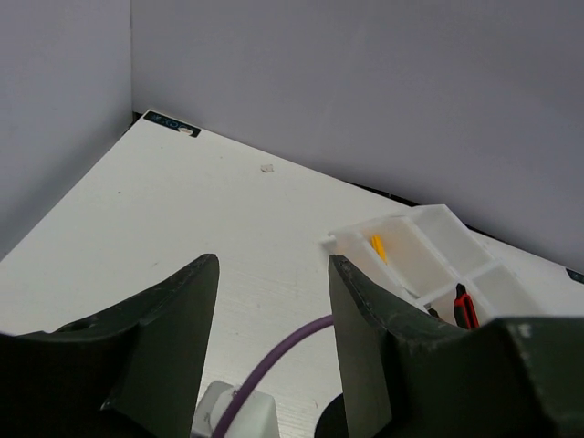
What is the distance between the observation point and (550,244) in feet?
2.621

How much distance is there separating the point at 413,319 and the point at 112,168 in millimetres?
611

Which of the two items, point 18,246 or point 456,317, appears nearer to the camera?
point 18,246

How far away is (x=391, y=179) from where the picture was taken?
771 mm

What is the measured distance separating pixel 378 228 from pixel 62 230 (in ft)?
1.625

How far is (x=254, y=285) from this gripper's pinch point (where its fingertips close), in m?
0.384

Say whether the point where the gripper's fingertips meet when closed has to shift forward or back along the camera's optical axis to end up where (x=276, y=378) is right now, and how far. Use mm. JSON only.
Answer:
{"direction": "forward", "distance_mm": 293}

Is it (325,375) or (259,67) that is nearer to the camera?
(325,375)

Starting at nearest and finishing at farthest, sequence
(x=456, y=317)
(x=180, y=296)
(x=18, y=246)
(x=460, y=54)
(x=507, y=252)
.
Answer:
(x=180, y=296)
(x=18, y=246)
(x=456, y=317)
(x=460, y=54)
(x=507, y=252)

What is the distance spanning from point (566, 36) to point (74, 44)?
719mm

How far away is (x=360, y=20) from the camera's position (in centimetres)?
56.9

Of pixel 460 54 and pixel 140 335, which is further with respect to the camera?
pixel 460 54

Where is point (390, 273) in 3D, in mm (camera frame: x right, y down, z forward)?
(151, 73, 514)

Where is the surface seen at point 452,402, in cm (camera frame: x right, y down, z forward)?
(2.1, 2.2, 4.4)

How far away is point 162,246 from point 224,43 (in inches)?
14.58

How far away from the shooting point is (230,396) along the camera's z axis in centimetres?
22.6

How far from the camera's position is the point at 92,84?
0.564m

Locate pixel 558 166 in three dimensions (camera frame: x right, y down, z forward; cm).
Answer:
(52.4, -10.7, 67.7)

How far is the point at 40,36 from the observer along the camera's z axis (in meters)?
0.426

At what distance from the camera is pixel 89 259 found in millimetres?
472

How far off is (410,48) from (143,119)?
1.656 ft

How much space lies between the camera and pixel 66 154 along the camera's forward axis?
1.820 ft

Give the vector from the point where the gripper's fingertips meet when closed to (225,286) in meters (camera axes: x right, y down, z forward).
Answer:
(-0.078, 0.074, 0.358)

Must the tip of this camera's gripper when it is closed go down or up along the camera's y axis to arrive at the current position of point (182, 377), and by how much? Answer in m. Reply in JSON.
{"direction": "down", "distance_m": 0.027}

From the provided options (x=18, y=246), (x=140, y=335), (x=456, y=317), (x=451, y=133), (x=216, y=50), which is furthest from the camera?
(x=451, y=133)

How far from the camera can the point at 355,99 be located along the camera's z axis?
0.662m

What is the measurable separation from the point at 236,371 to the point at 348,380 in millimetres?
366
